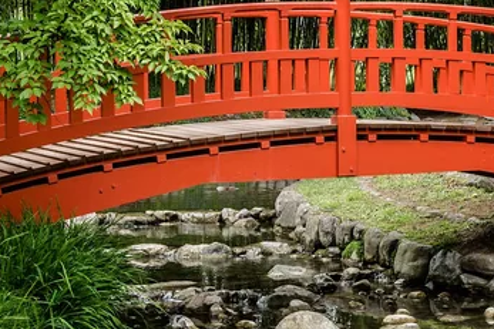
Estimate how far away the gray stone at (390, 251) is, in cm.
1079.7
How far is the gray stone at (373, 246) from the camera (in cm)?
1106.2
